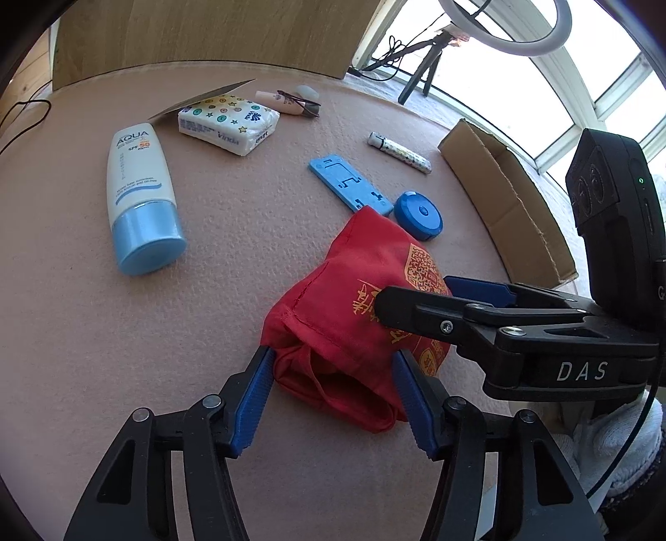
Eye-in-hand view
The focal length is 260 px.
[request] If I'm looking through this camera, how far away is the point at (304, 375)? (in centimeters) Digits only.
[reply] 11.8
[request] Judge whether the point at (458, 259) lies more than 10 centimeters away from the camera. Return a boolean.
[reply] true
[request] Guess how far the point at (398, 450) is from the lens. (in centimeters) Digits only.
[reply] 13.7
[request] Straight-line distance, the point at (349, 453) to the point at (261, 171)? (in centimeters) Digits only.
[reply] 20.8
[request] What distance is the point at (261, 171) from the camera at? (in centimeters) Digits only.
[reply] 18.5
[request] In this image, which is closer: the point at (176, 112) or the point at (349, 453)?
[reply] point at (349, 453)
[request] Tell me the distance between the camera and the point at (511, 302). (in centimeters) Digits only.
[reply] 13.9
[request] Between the point at (458, 259) and the point at (176, 112), how far is it? (in centimeters) Digits only.
[reply] 32.4
